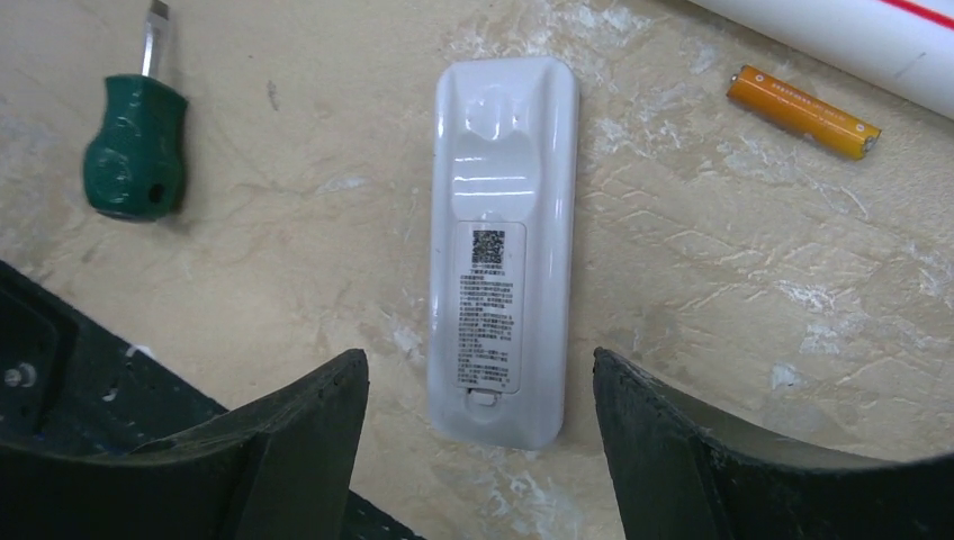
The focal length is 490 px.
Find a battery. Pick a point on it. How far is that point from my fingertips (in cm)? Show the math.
Where the fingertips would meet: pixel (479, 363), depth: about 14.8 cm
Battery: pixel (773, 98), depth: about 14.4 cm
Ahead = object depth - fingertip depth = 14.4 - 14.8 = -0.4 cm
Right of the fingertips: about 8.7 cm
Down from the fingertips: about -7.9 cm
Straight-line distance = sqrt(ahead^2 + right^2 + down^2) = sqrt((-0.4)^2 + 8.7^2 + (-7.9)^2) = 11.8 cm
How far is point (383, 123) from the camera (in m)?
0.191
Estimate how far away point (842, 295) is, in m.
0.150
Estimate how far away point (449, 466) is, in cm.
19.3
